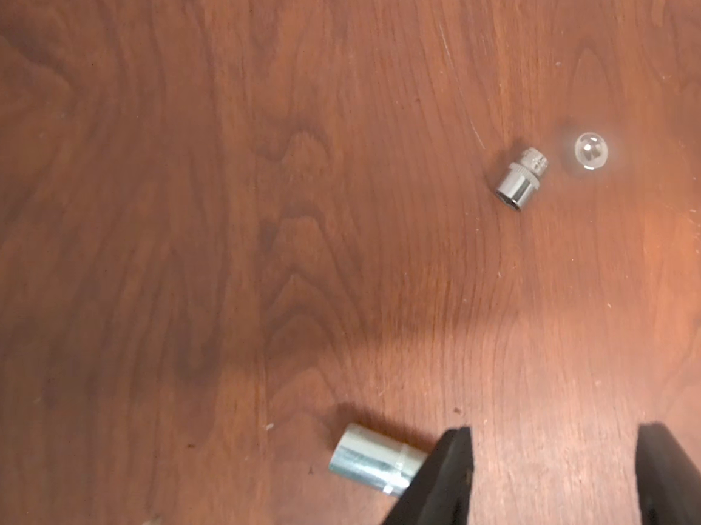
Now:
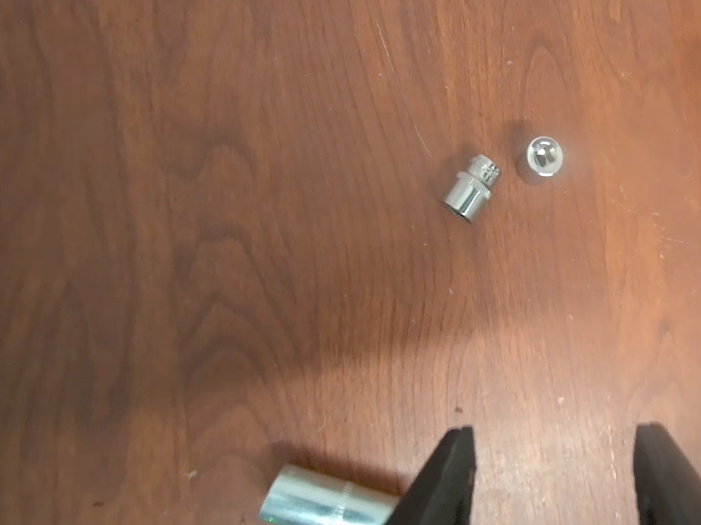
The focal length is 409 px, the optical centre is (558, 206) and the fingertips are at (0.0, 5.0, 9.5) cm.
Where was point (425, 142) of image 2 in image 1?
[480, 135]
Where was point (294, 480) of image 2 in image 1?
[358, 437]
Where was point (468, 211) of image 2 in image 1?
[520, 200]
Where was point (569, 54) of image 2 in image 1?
[613, 57]
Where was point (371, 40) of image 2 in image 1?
[434, 40]
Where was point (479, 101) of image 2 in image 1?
[530, 99]
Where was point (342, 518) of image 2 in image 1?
[400, 475]
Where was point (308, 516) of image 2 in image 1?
[370, 470]
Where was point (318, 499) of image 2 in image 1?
[379, 456]
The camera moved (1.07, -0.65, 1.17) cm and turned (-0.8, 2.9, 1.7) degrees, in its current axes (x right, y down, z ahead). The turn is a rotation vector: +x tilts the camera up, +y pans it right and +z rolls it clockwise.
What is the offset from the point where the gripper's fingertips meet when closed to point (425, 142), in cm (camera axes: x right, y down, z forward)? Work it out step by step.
Match in image 1: (480, 135)
Lens distortion: small
Corrected for the turn = (480, 135) rotated by (0.8, -2.9, -1.7) degrees = (456, 131)
Parallax in x = 456 - 425 = 31 px
Pixels from centre = 456 - 558 = -102 px
Depth = (focal length * move right - pixels from centre * move ahead) / parallax = (409 * 1.07 - (-102) * 1.17) / 31 = (437.63 - (-119.34)) / 31 = 556.97 / 31 = 18.0 cm
Right of the camera = (x - centre x) * depth / focal length = (425 - 558) * 18.0 / 409 = -5.9 cm
Down from the camera = (y - centre y) * depth / focal length = (142 - 206) * 18.0 / 409 = -2.8 cm
Offset = (right, down, depth) - fingertips = (-5.9, -2.8, 18.0) - (0.0, 5.0, 9.5) = (-5.9, -7.8, 8.5) cm
Is that point where the fingertips would close? no
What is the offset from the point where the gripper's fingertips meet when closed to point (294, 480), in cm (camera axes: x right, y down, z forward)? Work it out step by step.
Match in image 1: (358, 437)
Lens distortion: small
Corrected for the turn = (358, 437) rotated by (0.8, -2.9, -1.7) degrees = (340, 442)
Parallax in x = 340 - 294 = 46 px
Pixels from centre = 340 - 558 = -218 px
Depth = (focal length * move right - pixels from centre * move ahead) / parallax = (409 * 1.07 - (-218) * 1.17) / 46 = (437.63 - (-255.06)) / 46 = 692.69 / 46 = 15.1 cm
Right of the camera ~ -9.8 cm
Down from the camera ~ 9.5 cm
Offset = (right, down, depth) - fingertips = (-9.8, 9.5, 15.1) - (0.0, 5.0, 9.5) = (-9.8, 4.5, 5.6) cm
Is that point where the fingertips would close? no
